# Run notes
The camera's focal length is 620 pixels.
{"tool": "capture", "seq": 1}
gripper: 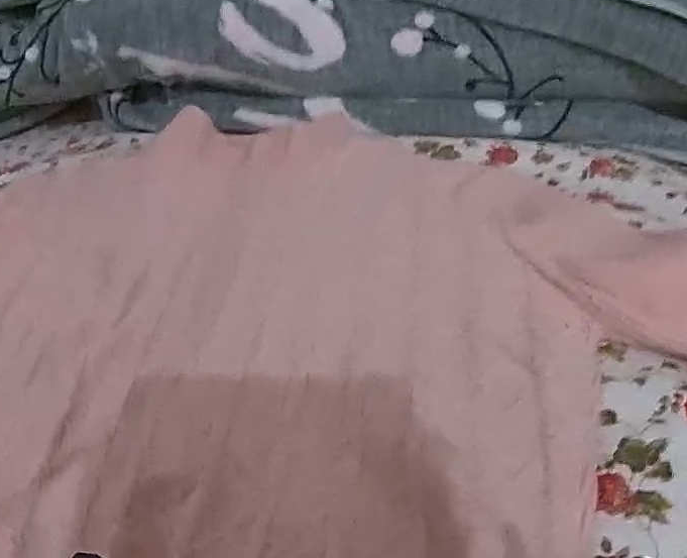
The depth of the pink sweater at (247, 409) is 9.0 inches.
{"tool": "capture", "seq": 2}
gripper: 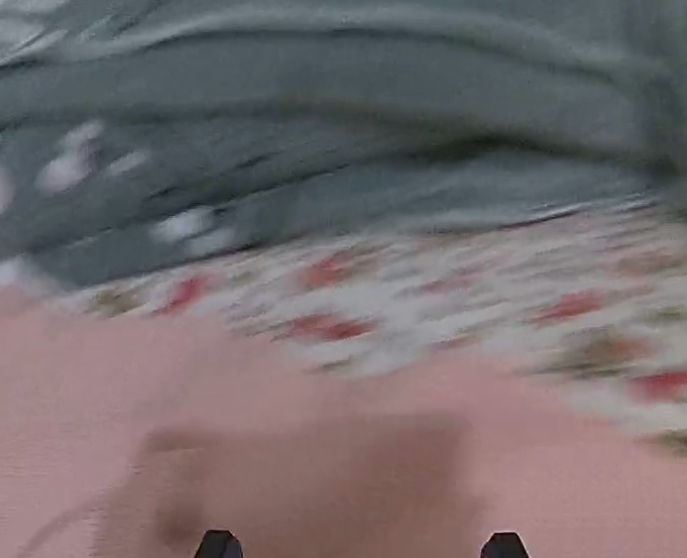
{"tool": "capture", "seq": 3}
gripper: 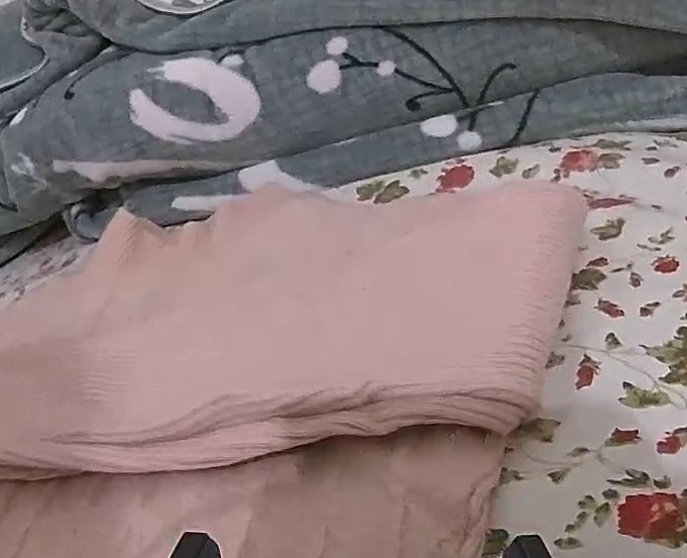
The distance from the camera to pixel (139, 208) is 17.9 inches.
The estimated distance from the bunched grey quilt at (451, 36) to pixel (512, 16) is 1.6 inches.
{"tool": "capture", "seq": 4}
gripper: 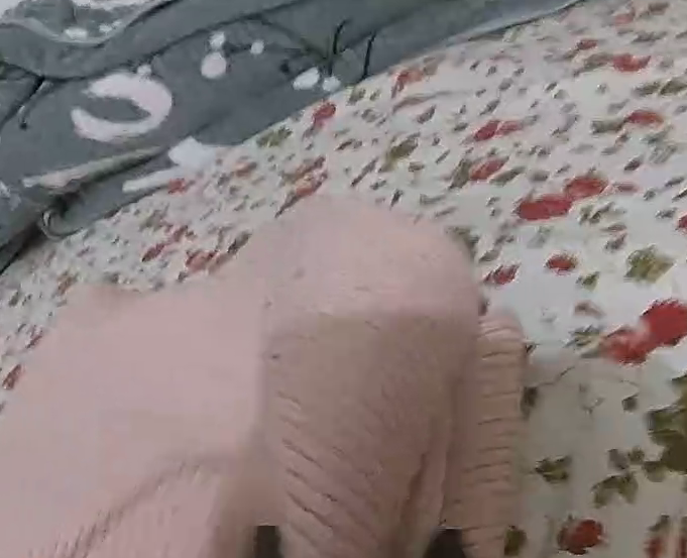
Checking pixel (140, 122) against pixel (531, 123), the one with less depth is pixel (531, 123).
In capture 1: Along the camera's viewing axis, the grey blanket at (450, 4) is 16.9 inches out.
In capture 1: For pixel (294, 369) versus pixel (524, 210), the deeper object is pixel (524, 210).
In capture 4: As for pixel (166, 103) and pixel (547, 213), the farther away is pixel (166, 103).
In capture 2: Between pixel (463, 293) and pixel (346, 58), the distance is 5.5 inches.
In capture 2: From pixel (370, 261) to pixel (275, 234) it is 2.4 inches.
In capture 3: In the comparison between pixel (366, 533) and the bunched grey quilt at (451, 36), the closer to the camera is pixel (366, 533).
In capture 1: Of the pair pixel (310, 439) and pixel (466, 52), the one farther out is pixel (466, 52).
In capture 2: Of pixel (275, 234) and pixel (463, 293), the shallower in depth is pixel (463, 293).
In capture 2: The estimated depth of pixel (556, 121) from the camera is 13.3 inches.
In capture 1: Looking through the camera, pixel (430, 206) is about 14.5 inches away.
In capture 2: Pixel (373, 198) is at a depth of 14.0 inches.
